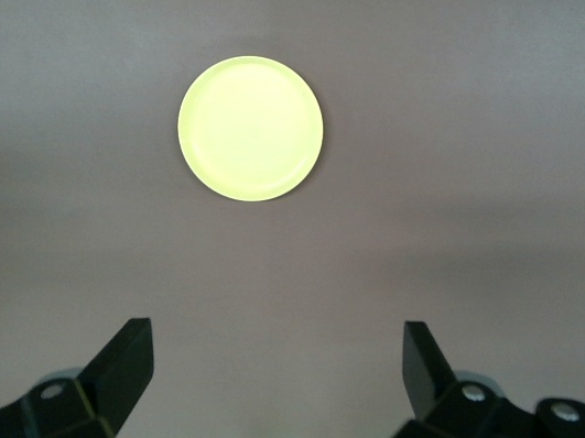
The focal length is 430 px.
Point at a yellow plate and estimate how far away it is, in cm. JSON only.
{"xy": [250, 121], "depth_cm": 55.6}
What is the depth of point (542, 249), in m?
0.588
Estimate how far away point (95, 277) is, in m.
0.596
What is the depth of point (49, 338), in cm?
61.0
